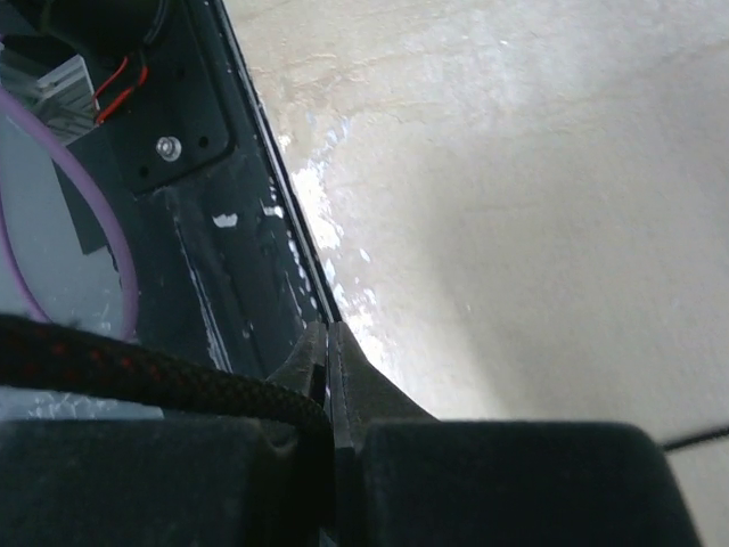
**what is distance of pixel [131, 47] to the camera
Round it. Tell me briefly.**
The distance between the lens and pixel [131, 47] is 26 cm.

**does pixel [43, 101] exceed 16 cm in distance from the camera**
yes

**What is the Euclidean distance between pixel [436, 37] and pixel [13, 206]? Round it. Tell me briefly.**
Going straight from pixel [436, 37] to pixel [13, 206] covers 27 cm.

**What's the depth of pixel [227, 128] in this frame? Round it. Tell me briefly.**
The scene depth at pixel [227, 128] is 26 cm.

